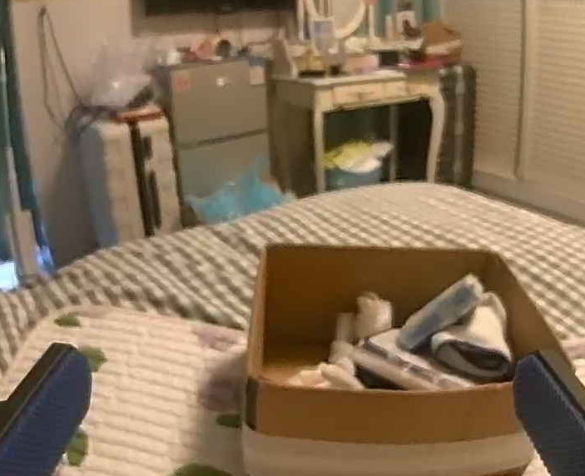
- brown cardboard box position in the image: column 376, row 414
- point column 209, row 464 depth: 1 foot
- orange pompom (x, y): Not found
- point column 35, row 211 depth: 6 feet
